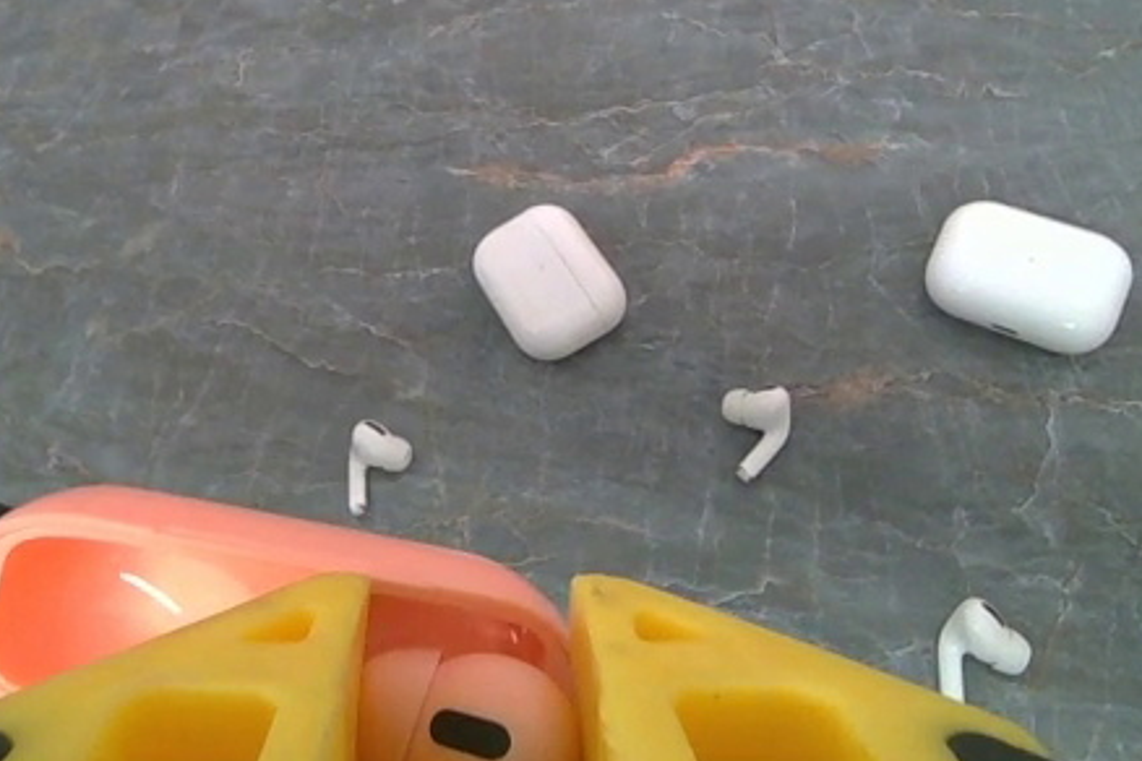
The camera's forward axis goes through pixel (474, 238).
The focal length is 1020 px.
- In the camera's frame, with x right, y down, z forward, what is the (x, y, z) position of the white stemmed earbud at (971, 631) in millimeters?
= [143, 113, 291]
